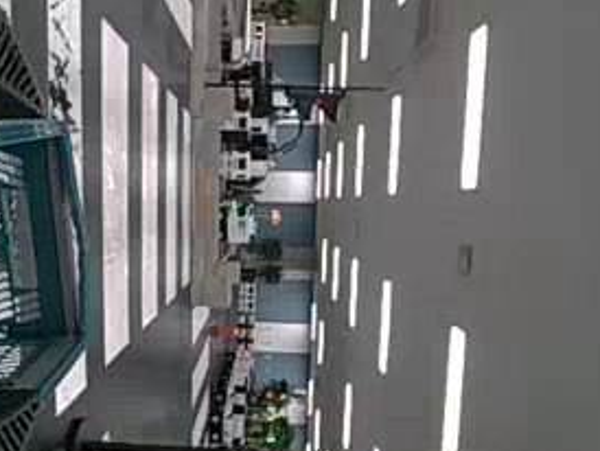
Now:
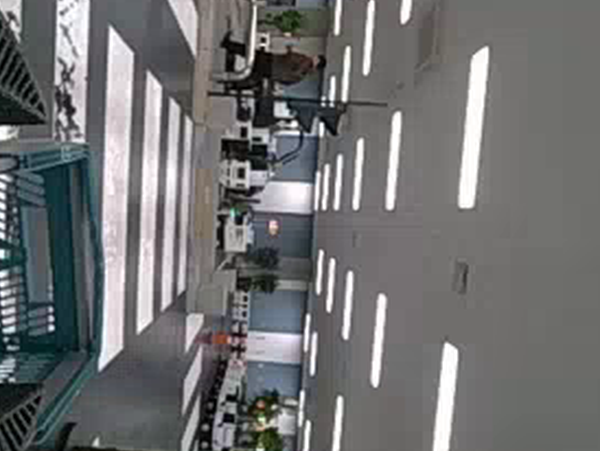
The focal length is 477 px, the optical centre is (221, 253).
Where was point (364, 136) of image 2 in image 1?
[364, 122]
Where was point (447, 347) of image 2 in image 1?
[454, 330]
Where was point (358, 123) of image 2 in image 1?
[357, 109]
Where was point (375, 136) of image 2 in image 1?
[375, 121]
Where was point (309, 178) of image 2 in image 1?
[310, 167]
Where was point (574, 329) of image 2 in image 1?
[582, 307]
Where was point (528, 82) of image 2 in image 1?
[528, 58]
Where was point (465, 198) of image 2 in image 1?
[467, 179]
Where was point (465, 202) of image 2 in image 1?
[467, 184]
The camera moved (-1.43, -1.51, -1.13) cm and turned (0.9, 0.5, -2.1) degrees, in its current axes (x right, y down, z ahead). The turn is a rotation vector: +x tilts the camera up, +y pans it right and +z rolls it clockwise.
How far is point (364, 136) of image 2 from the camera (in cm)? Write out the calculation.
In image 1: (364, 122)
Lens distortion: small
Corrected for the turn = (364, 122) rotated by (-0.9, -0.5, 2.1) degrees = (363, 136)
Shift in x = 363 − 364 = -1 px, too small to triangulate
Depth ≈ 818.5 cm
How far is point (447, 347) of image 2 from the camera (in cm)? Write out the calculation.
In image 1: (454, 330)
Lens distortion: small
Corrected for the turn = (454, 330) rotated by (-0.9, -0.5, 2.1) degrees = (446, 346)
Shift in x = 446 − 447 = -1 px, too small to triangulate
Depth ≈ 402.5 cm
